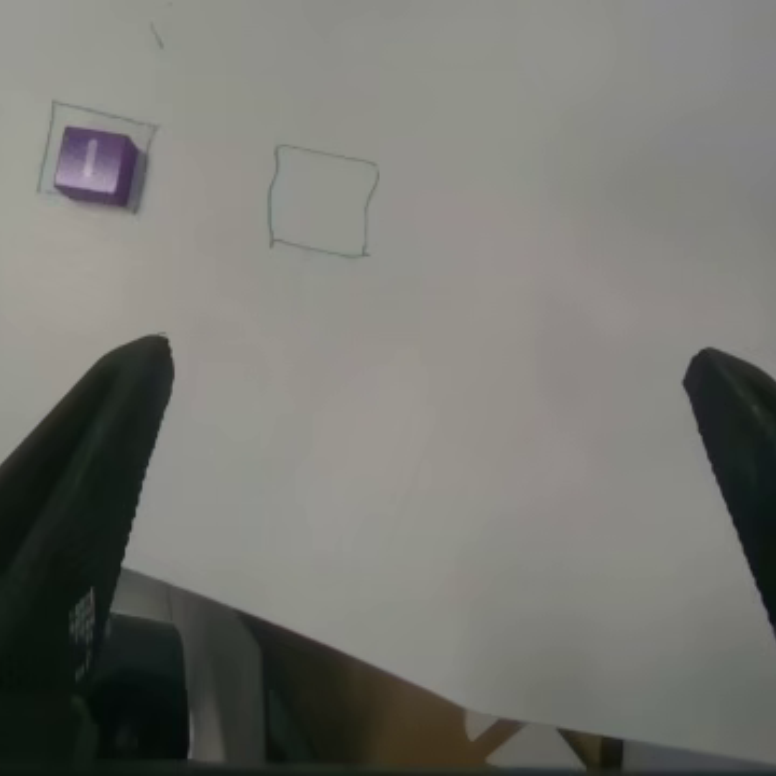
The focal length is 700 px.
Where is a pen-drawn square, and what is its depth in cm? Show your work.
Location: (324, 184)
Edge pixels: (271, 193), (367, 209)
Span in pixels = √((367 − 271)² + (209 − 193)²) = 97 px
True span ≈ 4.7 cm
Depth = focal length × true span ÷ span in pixels = 700 × 4.7 ÷ 97 = 33.9 cm
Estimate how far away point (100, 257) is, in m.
0.332
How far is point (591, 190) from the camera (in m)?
0.338
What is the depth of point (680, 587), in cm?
32.6
